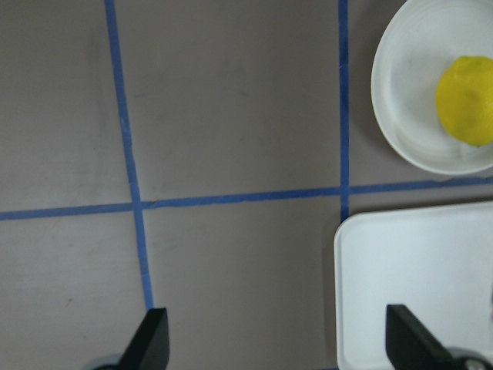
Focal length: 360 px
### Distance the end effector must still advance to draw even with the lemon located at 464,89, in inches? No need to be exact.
Along the tool axis, the lemon located at 464,89 sits beyond the tool tip by 7 inches.

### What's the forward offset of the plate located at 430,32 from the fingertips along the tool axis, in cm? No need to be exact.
To be level with the plate located at 430,32, the gripper must still advance 24 centimetres.

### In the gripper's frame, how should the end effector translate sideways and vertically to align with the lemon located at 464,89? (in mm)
To center the lemon located at 464,89 on the tool axis, the gripper moves 190 millimetres right and 127 millimetres up.

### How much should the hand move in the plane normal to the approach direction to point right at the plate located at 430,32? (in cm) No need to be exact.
Aligning the claw with the plate located at 430,32 in the gripper frame takes 18 centimetres right and 19 centimetres up.

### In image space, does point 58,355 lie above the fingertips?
No.

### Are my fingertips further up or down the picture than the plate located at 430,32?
The fingertips are further down in the picture.

